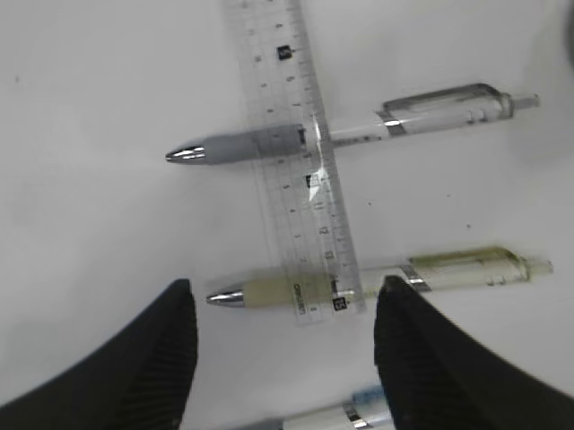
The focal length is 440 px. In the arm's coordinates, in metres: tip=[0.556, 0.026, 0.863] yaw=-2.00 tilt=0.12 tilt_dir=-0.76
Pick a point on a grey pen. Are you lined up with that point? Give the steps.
Grey pen: at (251, 144)
Spot straight below the gripper: (276, 212)
Error right in the picture ≈ -0.009 m
Error up in the picture ≈ 0.028 m
Picture right, in the arm's axes = (cos(yaw), sin(yaw)) = (cos(-2.00), sin(-2.00)) = (-0.416, -0.909)
Picture up, in the arm's axes = (-sin(yaw), cos(yaw)) = (0.909, -0.416)
Move = error right × picture right + error up × picture up = -0.009 × (-0.416, -0.909) + 0.028 × (0.909, -0.416) = (0.029, -0.003) m
Target = tip + move = (0.556, 0.026) + (0.029, -0.003) = (0.585, 0.023) m
Distance to move = √(0.029² + (-0.003)²) = 0.029 m
Lined up (within 0.02 m)? 0.029 ≥ 0.02, so no
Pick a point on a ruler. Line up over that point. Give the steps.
Ruler: at (287, 134)
Spot straight below the gripper: (276, 212)
Error right in the picture ≈ 0.005 m
Error up in the picture ≈ 0.032 m
Picture right, in the arm's axes = (cos(yaw), sin(yaw)) = (cos(-2.00), sin(-2.00)) = (-0.416, -0.909)
Picture up, in the arm's axes = (-sin(yaw), cos(yaw)) = (0.909, -0.416)
Move = error right × picture right + error up × picture up = 0.005 × (-0.416, -0.909) + 0.032 × (0.909, -0.416) = (0.027, -0.018) m
Target = tip + move = (0.556, 0.026) + (0.027, -0.018) = (0.583, 0.008) m
Distance to move = √(0.027² + (-0.018)²) = 0.032 m
Lined up to begin with (within 0.02 m)? 0.032 ≥ 0.02, so no
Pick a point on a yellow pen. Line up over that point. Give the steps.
Yellow pen: at (447, 266)
Spot straight below the gripper: (276, 212)
Error right in the picture ≈ 0.074 m
Error up in the picture ≈ -0.025 m
Picture right, in the arm's axes = (cos(yaw), sin(yaw)) = (cos(-2.00), sin(-2.00)) = (-0.416, -0.909)
Picture up, in the arm's axes = (-sin(yaw), cos(yaw)) = (0.909, -0.416)
Move = error right × picture right + error up × picture up = 0.074 × (-0.416, -0.909) + (-0.025) × (0.909, -0.416) = (-0.054, -0.057) m
Target = tip + move = (0.556, 0.026) + (-0.054, -0.057) = (0.502, -0.031) m
Distance to move = √((-0.054)² + (-0.057)²) = 0.079 m
Lined up to begin with (within 0.02 m)? 0.079 ≥ 0.02, so no
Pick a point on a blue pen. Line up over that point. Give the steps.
Blue pen: at (359, 414)
Spot straight below the gripper: (276, 212)
Error right in the picture ≈ 0.037 m
Error up in the picture ≈ -0.095 m
Picture right, in the arm's axes = (cos(yaw), sin(yaw)) = (cos(-2.00), sin(-2.00)) = (-0.416, -0.909)
Picture up, in the arm's axes = (-sin(yaw), cos(yaw)) = (0.909, -0.416)
Move = error right × picture right + error up × picture up = 0.037 × (-0.416, -0.909) + (-0.095) × (0.909, -0.416) = (-0.102, 0.006) m
Target = tip + move = (0.556, 0.026) + (-0.102, 0.006) = (0.454, 0.032) m
Distance to move = √((-0.102)² + 0.006²) = 0.102 m
Lined up to begin with (within 0.02 m)? 0.102 ≥ 0.02, so no
